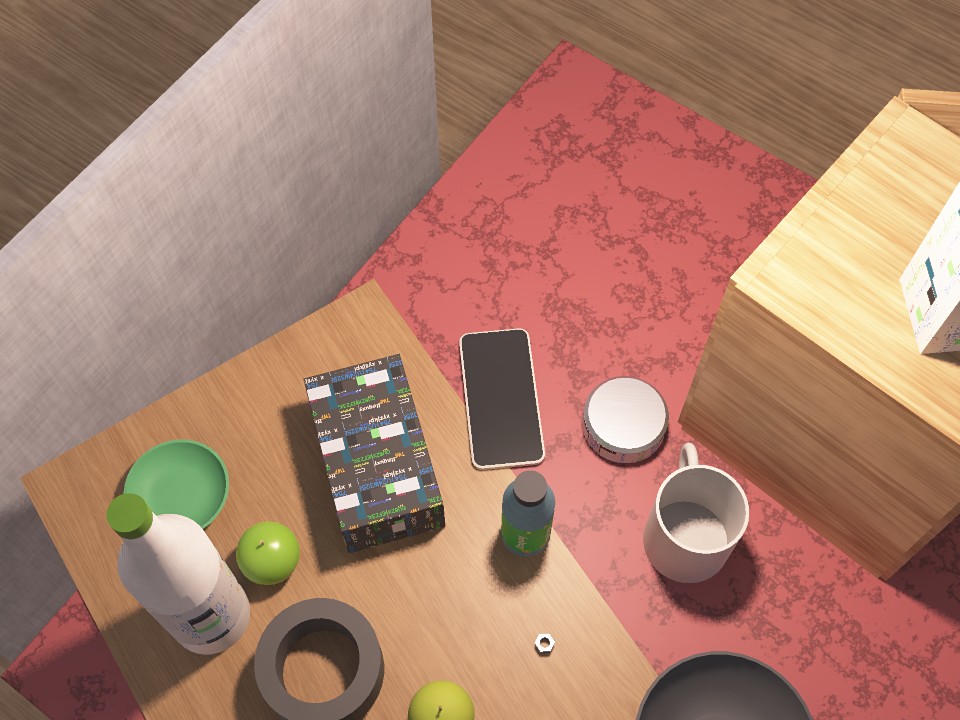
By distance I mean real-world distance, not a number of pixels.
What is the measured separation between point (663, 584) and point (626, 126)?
54.3 cm

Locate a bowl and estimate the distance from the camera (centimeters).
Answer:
(181, 480), 121.4 centimeters

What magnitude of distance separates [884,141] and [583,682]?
0.56 meters

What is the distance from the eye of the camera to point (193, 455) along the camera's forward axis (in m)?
1.22

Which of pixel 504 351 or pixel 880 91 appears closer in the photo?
pixel 504 351

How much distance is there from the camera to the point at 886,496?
104.8 cm

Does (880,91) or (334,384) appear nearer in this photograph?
(334,384)

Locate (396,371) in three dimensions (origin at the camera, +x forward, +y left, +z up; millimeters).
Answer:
(1194, 82, -11)

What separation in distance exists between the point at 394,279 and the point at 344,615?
386mm

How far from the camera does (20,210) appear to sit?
84.41 inches

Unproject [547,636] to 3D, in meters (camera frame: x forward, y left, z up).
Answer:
(1.140, -0.063, -0.260)

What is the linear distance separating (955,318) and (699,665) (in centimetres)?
40.4

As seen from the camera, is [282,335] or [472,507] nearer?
[472,507]

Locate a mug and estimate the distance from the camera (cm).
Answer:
(695, 520), 119.6 cm

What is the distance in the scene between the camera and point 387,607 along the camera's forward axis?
3.809ft

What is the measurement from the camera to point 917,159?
1029 mm

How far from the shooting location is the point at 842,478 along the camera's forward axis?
3.542 ft

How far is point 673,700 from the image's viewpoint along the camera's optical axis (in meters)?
1.11

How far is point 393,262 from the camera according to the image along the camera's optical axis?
1.33 metres
